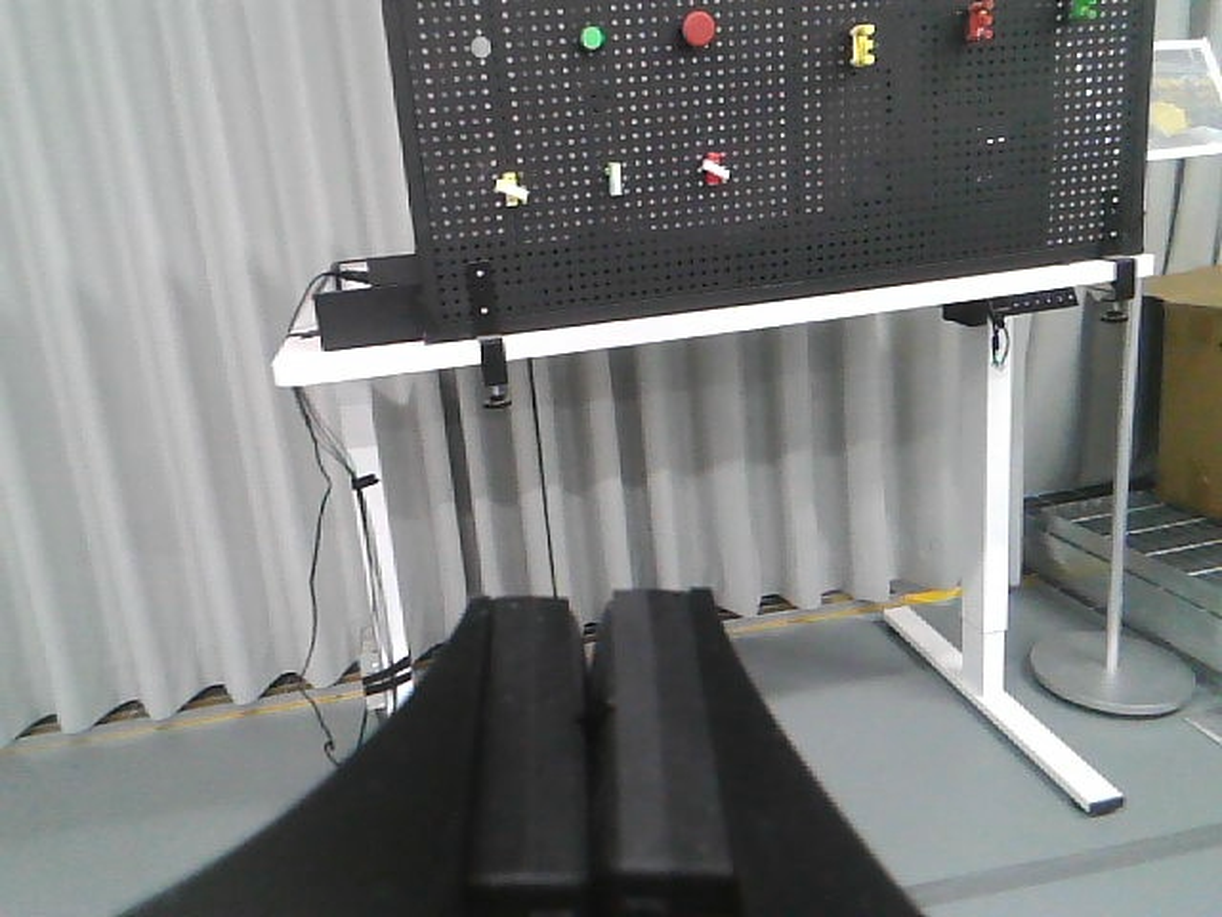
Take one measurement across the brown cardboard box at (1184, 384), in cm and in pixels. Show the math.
Physical size ≈ 52.6 cm
Edge pixels: (1184, 274), (1184, 507)
Apparent size = 507 - 274 = 233 px
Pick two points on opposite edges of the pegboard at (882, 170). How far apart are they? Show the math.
Physical size ≈ 97.0 cm
Edge pixels: (407, 170), (1142, 170)
Apparent size = 1142 - 407 = 735 px
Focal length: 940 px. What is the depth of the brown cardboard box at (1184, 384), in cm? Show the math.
Depth = focal length * physical size / apparent size = 940 * 52.6 / 233 = 212.2 cm
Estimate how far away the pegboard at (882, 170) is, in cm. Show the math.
Depth = focal length * physical size / apparent size = 940 * 97.0 / 735 = 124.1 cm
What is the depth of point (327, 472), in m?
1.893
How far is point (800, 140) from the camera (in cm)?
117.2
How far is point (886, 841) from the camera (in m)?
1.439
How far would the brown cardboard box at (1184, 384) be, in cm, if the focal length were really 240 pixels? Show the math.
Depth = focal length * physical size / apparent size = 240 * 52.6 / 233 = 54.2 cm
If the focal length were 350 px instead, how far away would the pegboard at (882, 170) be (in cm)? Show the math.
Depth = focal length * physical size / apparent size = 350 * 97.0 / 735 = 46.2 cm
